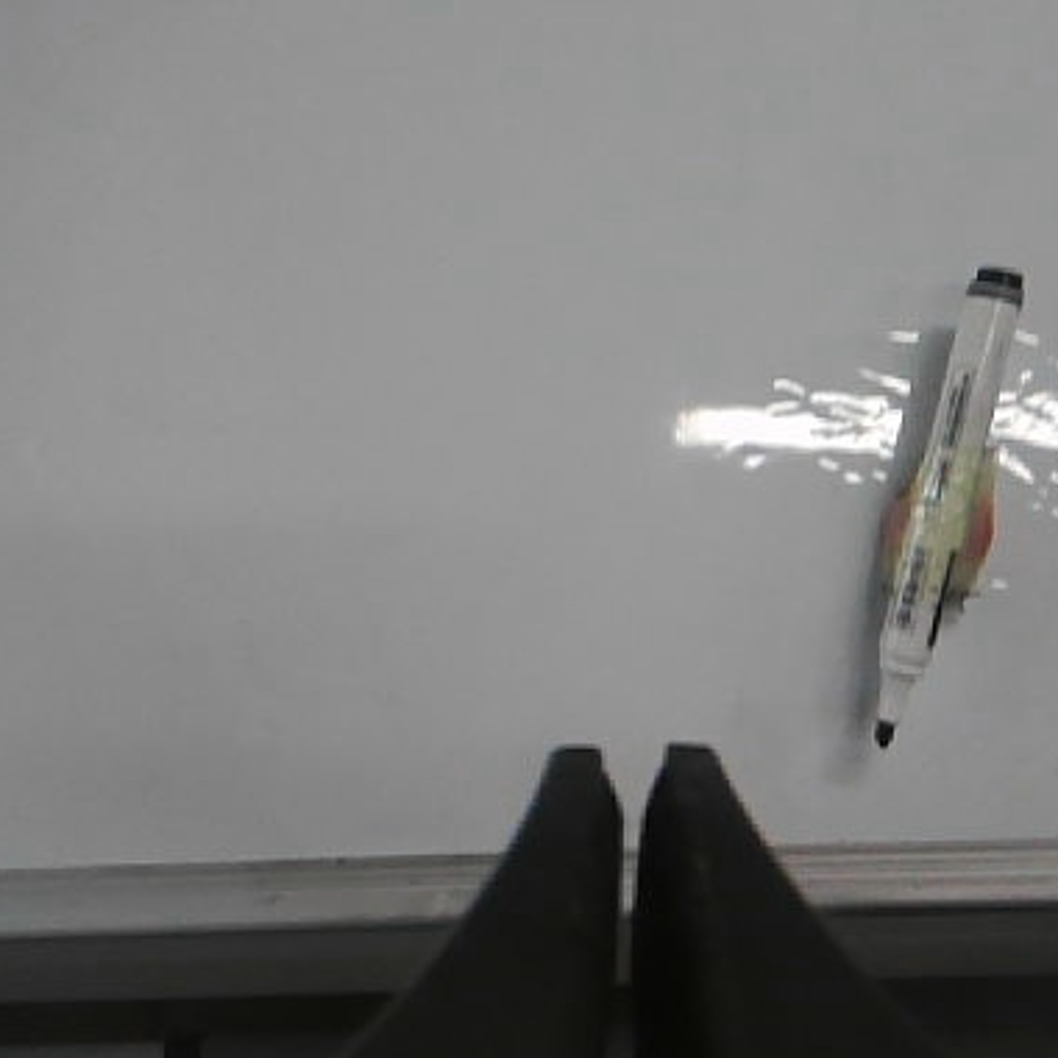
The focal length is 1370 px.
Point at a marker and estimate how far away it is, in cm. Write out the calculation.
Position in the image: (945, 491)
Endpoints: (885, 745), (996, 268)
Span in the image = √((996 - 885)² + (745 - 268)²) = 490 px
Actual span ≈ 13.4 cm
Distance from the camera = focal length · actual span / span in the image = 1370 · 13.4 / 490 = 37.5 cm
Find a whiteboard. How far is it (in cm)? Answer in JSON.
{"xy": [343, 302], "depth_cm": 39.4}
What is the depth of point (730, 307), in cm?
39.6
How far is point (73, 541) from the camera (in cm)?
38.9
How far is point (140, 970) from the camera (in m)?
0.40
